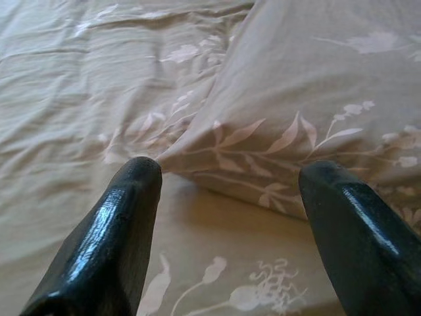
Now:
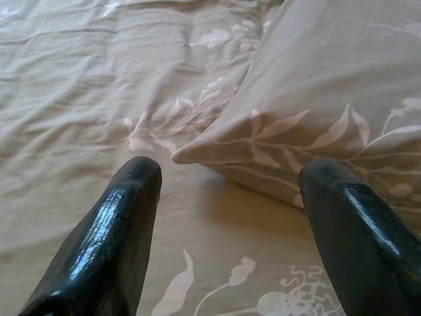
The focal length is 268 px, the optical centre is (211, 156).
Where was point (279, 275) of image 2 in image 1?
[249, 270]
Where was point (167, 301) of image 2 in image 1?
[146, 302]
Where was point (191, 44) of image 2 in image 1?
[161, 60]
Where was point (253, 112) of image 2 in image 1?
[215, 124]
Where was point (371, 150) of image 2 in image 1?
[318, 152]
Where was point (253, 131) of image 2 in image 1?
[217, 140]
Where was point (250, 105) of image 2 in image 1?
[214, 117]
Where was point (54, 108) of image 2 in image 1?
[29, 128]
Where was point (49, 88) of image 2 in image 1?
[23, 109]
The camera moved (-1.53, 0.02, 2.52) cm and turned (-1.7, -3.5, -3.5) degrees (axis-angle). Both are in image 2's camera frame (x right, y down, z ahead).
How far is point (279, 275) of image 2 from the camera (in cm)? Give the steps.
Match in image 1: (249, 270)
Lens distortion: small
With the camera's turn undone = (249, 270) rotated by (1.7, 3.5, 3.5) degrees = (258, 264)
Disparity in x = 258 − 279 = -21 px
Pixels from centre = 258 − 211 = 47 px
Depth = (focal length × move right − pixels from centre × move ahead) / disparity = (268 × (-1.53) − 47 × 2.52) / (-21) = (-410.04 − 118.44) / (-21) = -528.48 / (-21) = 25.2 cm
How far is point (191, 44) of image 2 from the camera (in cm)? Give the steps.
Match in image 1: (161, 60)
Lens distortion: small
With the camera's turn undone = (161, 60) rotated by (1.7, 3.5, 3.5) degrees = (183, 49)
Disparity in x = 183 − 191 = -8 px, too small to triangulate
Depth by eye ≈ 47.2 cm
